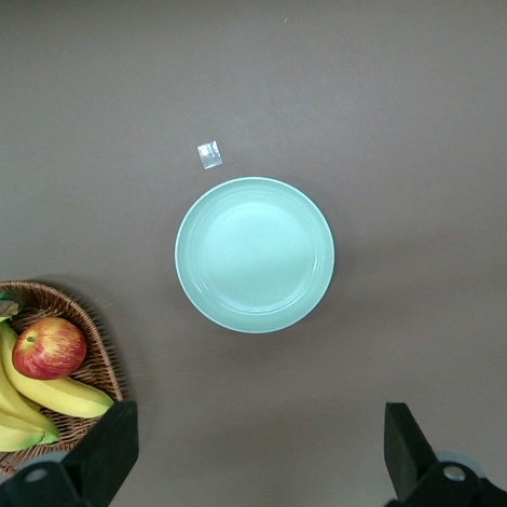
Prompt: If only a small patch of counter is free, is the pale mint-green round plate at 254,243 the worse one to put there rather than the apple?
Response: yes

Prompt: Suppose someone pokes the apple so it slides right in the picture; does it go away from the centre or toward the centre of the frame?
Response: toward the centre

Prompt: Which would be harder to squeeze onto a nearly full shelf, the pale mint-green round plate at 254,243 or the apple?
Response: the pale mint-green round plate

